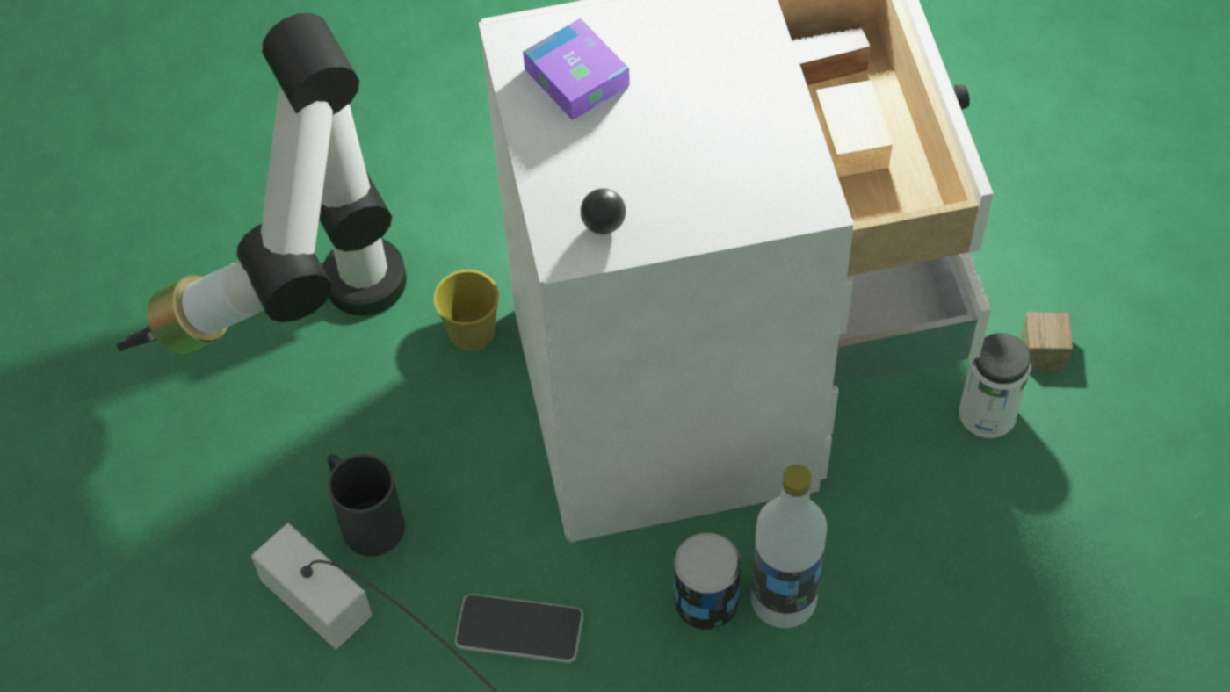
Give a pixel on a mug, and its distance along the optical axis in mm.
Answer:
(361, 493), 2420 mm

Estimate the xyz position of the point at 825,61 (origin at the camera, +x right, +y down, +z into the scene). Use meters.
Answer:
(0.223, -0.303, 2.161)

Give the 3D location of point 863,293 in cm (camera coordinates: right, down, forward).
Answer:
(28.2, -5.9, 231.0)

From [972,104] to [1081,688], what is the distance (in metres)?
0.837

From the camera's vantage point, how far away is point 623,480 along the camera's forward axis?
2.308m

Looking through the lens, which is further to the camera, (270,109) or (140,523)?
(270,109)

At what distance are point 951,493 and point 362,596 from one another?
27.88 inches

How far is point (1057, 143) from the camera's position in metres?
2.699

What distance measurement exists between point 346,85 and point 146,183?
587 millimetres

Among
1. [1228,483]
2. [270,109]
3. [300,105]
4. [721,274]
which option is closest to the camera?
[721,274]

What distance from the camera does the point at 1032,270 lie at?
259.5cm

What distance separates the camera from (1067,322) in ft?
8.174

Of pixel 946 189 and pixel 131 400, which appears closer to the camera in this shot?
pixel 946 189

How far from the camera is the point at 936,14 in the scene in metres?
2.820

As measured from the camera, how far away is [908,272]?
7.621 ft

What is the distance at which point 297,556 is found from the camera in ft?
7.645

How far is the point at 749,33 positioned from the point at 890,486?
0.630m

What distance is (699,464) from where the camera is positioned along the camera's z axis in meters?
2.315

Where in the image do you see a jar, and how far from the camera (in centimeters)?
(995, 385), 236.4 centimeters
